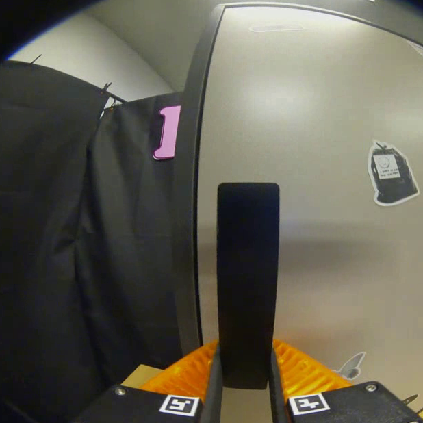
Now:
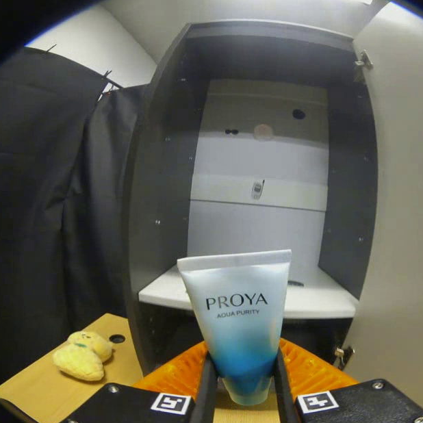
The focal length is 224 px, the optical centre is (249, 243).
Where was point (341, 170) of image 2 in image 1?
hidden
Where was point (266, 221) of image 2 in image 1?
hidden
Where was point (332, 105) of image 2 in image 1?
hidden
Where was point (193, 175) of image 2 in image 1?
hidden
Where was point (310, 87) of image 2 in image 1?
hidden
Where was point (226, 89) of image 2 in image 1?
hidden
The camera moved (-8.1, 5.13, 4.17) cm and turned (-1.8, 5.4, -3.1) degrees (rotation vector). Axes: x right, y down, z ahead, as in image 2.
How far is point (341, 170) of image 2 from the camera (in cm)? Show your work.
Same point in image 1: hidden, so can't triangulate
Depth ≈ 43.7 cm
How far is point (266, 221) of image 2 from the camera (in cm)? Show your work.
Same point in image 1: hidden, so can't triangulate
Depth ≈ 53.7 cm
